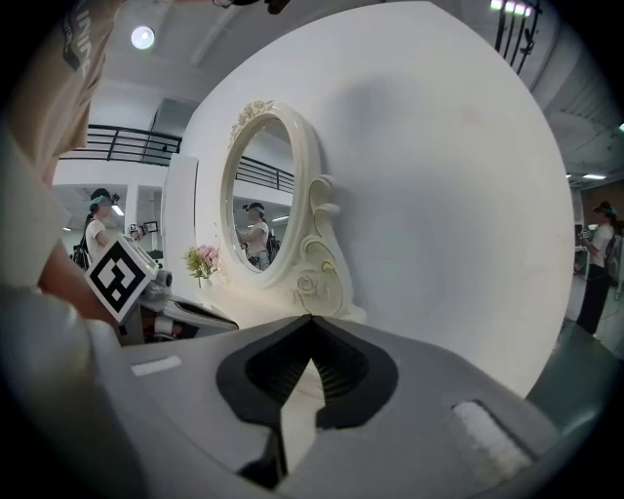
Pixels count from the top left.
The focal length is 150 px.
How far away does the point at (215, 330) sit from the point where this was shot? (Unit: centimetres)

14.8 centimetres

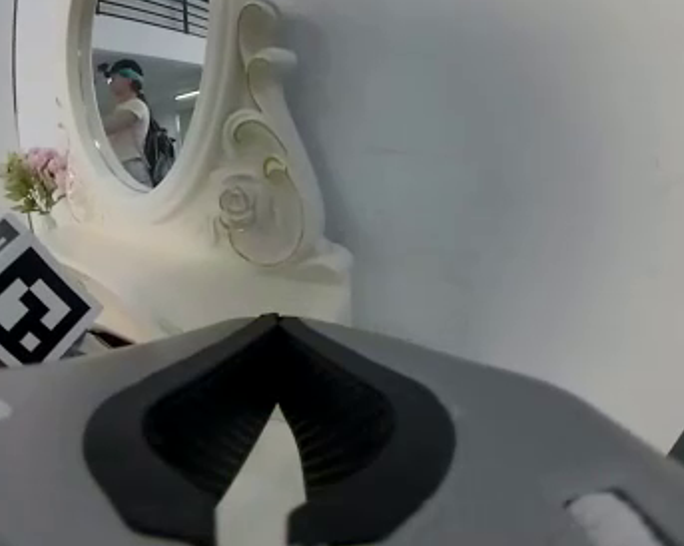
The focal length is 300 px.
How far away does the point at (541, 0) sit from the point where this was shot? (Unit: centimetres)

19.8 centimetres

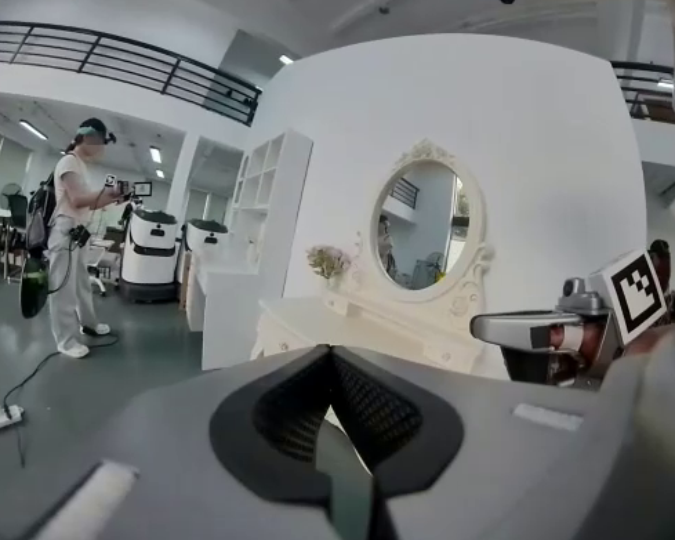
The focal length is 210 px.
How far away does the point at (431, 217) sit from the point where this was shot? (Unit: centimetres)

83.9 centimetres

